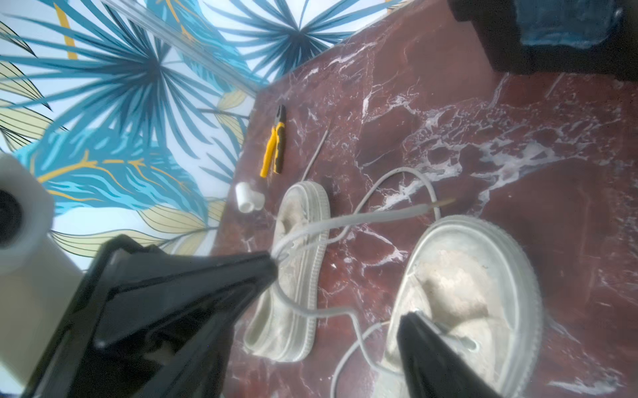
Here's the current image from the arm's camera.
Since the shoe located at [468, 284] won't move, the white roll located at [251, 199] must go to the right in the image to meet it.
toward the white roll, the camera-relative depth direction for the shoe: farther
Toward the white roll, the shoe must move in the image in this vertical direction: up.
